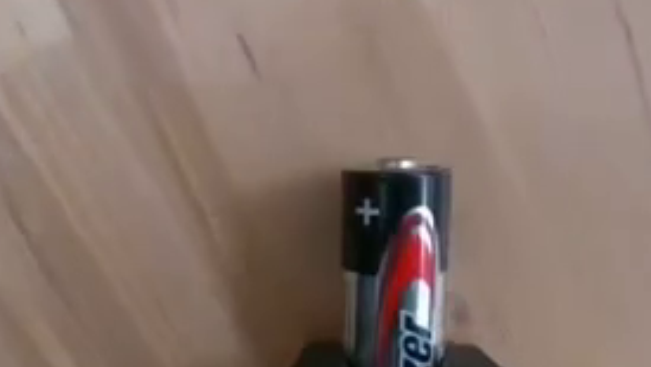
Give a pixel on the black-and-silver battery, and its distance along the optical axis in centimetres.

(398, 325), 9 centimetres

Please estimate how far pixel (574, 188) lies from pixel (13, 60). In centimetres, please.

The real-world distance between pixel (574, 188) and pixel (13, 60) is approximately 8 centimetres.

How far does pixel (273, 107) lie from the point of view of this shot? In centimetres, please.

Along the camera's viewing axis, pixel (273, 107) is 11 centimetres out.

